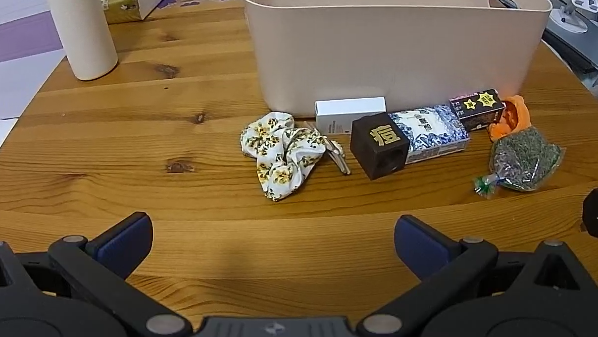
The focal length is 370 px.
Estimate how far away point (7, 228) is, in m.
0.260
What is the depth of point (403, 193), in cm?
26.9
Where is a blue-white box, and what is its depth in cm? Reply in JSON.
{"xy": [434, 131], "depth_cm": 28.5}
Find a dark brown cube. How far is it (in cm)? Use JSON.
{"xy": [378, 144], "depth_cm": 26.7}
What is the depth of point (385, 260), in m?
0.228
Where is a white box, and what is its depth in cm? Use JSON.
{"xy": [349, 112], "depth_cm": 29.9}
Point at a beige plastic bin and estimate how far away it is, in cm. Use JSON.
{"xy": [393, 52], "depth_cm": 27.4}
